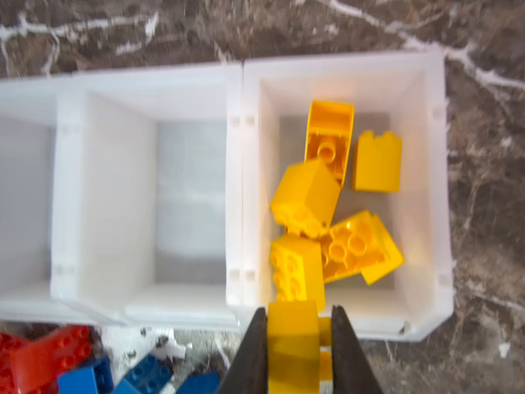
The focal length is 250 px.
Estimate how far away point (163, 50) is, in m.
0.250
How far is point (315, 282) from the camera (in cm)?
17.0
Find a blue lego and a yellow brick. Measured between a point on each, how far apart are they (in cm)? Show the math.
Blue lego: at (140, 386), depth ≈ 20.7 cm
Yellow brick: at (378, 152), depth ≈ 18.7 cm
Difference across the image ≈ 26.3 cm
Depth difference = 20.7 - 18.7 = 2.0 cm
Total distance = √(difference across the image² + depth difference²) = √(26.3² + 2.0²) = 26.4 cm
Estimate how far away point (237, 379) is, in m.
0.063
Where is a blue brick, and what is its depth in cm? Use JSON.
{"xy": [199, 383], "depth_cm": 21.9}
